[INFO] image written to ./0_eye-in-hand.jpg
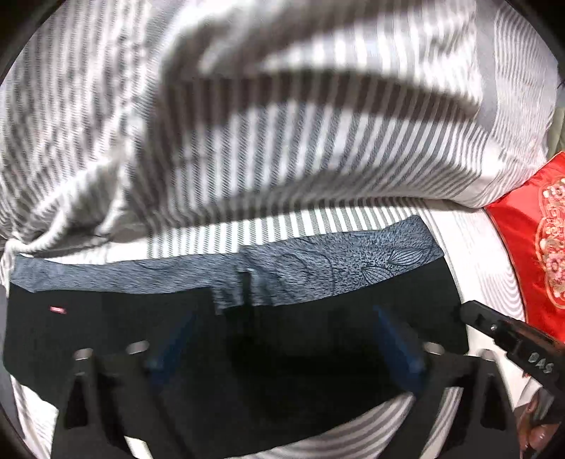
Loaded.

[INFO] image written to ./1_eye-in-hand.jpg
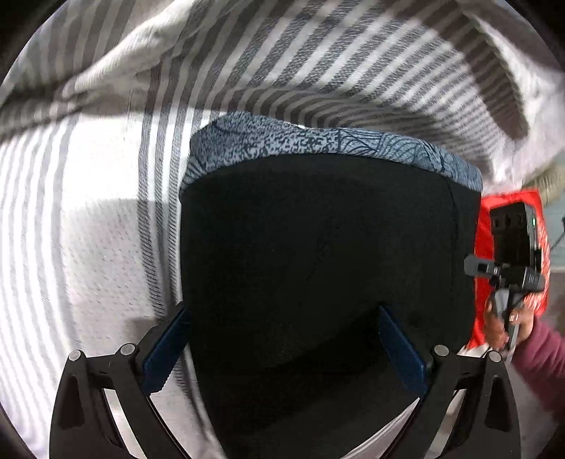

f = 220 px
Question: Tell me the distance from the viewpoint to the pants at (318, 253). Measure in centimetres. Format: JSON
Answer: {"estimate_cm": 10.6}

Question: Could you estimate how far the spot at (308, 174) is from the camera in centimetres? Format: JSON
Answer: {"estimate_cm": 10.7}

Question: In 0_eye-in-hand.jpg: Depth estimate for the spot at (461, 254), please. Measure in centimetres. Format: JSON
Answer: {"estimate_cm": 25.6}

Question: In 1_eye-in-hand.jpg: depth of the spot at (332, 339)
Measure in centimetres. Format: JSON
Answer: {"estimate_cm": 10.2}

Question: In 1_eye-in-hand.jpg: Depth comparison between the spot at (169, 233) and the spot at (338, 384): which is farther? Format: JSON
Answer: {"estimate": "spot at (169, 233)"}

